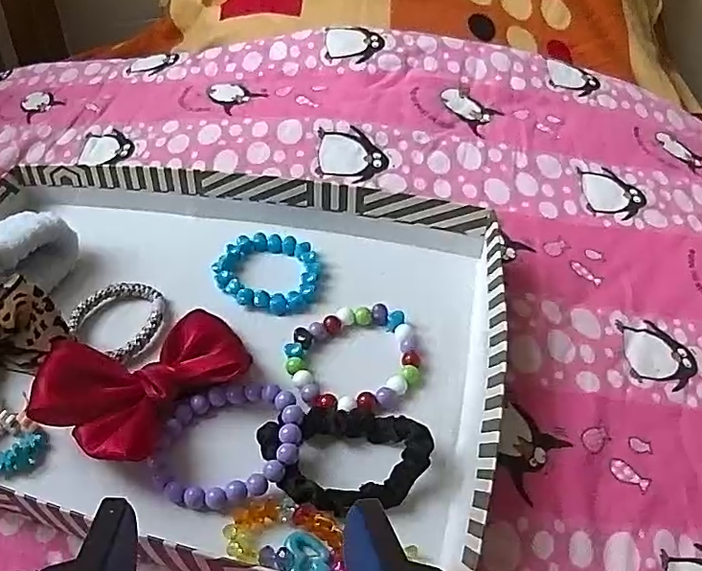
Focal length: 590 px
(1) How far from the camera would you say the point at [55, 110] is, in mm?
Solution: 483 mm
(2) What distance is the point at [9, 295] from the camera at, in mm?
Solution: 258 mm
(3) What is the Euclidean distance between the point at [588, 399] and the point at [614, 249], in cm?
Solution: 13.1 cm
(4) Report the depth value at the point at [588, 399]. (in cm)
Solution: 29.1 cm
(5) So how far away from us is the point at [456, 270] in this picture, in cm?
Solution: 35.2 cm
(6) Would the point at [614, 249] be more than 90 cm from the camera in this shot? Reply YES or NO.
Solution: NO
